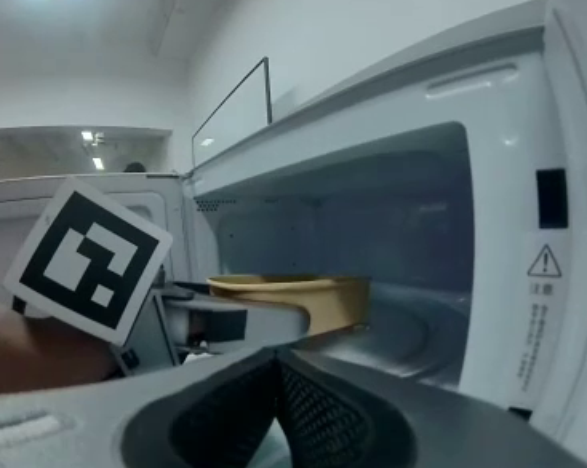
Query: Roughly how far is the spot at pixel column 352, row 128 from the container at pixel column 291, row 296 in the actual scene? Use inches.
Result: Estimated: 4.8 inches.
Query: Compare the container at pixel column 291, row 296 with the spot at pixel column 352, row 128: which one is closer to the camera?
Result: I'd say the spot at pixel column 352, row 128.
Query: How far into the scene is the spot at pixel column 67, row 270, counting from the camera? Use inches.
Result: Somewhere near 3.6 inches.
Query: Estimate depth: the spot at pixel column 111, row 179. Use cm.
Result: That's 22.6 centimetres.
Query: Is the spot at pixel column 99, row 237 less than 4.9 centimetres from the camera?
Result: no
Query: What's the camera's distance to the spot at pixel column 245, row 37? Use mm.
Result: Depth: 1426 millimetres.
